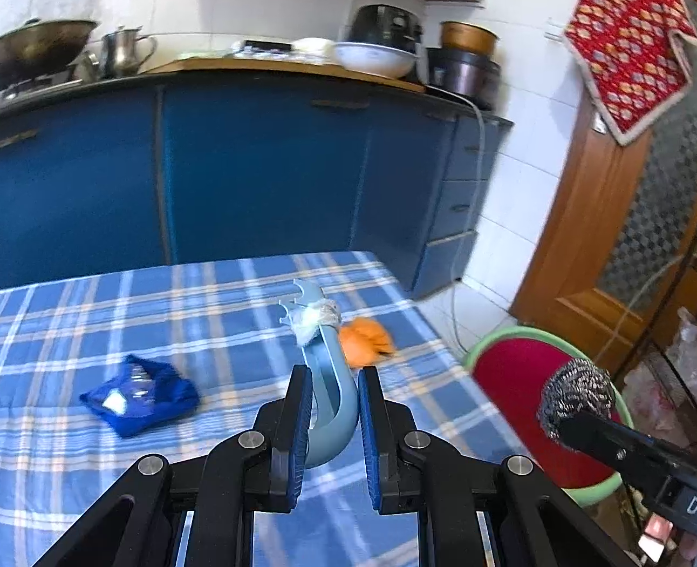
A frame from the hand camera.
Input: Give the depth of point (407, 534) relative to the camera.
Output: Its depth is about 166 mm.
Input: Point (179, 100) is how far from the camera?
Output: Roughly 426 mm.
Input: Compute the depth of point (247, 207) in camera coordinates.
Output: Approximately 629 mm.
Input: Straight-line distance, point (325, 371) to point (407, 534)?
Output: approx 140 mm
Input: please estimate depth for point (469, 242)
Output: About 1400 mm from the camera.
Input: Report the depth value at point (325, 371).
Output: It's about 125 mm away.
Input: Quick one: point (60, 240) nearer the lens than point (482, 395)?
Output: no
